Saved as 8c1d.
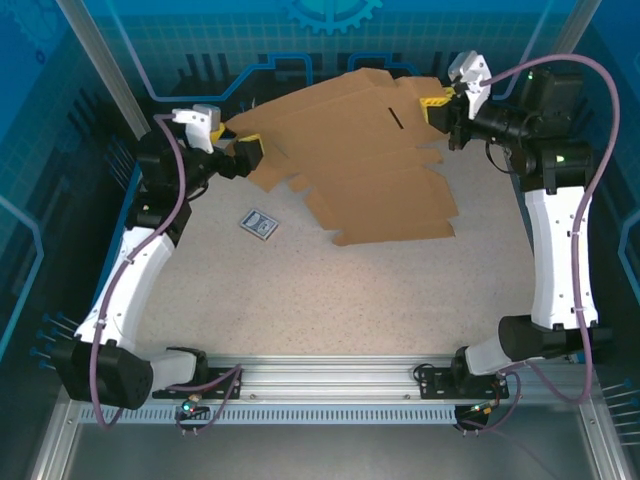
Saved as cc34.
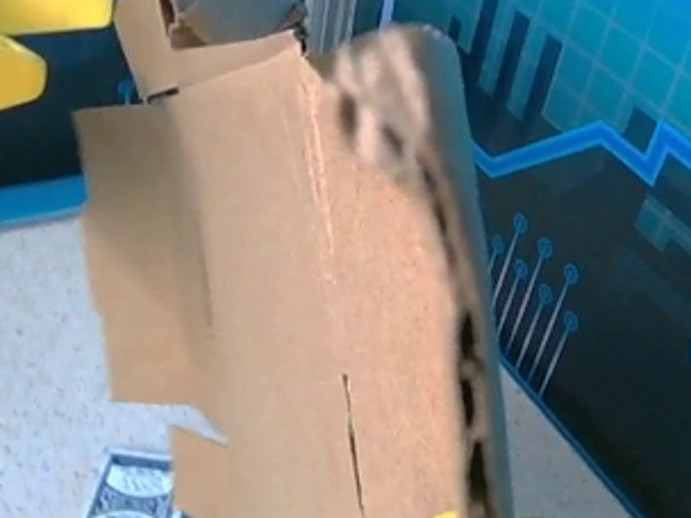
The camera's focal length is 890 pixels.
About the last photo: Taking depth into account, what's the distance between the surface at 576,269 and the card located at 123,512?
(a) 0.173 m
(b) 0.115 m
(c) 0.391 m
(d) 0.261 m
c

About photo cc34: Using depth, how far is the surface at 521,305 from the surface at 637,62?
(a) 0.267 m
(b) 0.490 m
a

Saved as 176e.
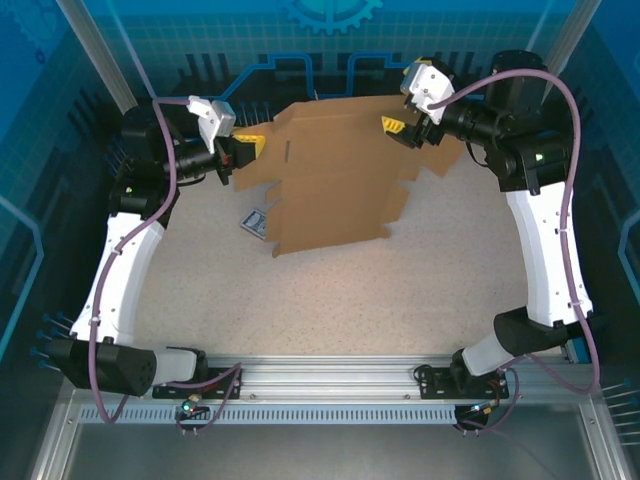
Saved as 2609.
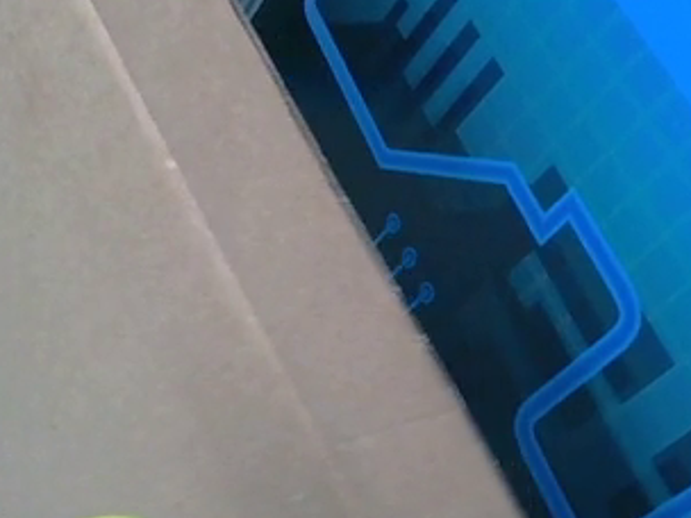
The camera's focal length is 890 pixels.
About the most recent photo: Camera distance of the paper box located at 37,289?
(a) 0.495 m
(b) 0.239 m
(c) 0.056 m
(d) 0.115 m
b

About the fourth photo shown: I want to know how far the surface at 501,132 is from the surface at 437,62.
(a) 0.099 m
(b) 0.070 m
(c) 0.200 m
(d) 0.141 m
a

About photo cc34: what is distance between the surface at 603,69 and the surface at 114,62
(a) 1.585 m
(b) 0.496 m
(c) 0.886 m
b

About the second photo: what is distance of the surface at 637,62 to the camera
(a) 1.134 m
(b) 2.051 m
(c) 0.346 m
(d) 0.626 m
d

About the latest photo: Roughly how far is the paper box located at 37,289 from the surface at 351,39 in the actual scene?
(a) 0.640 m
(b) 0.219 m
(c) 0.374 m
a

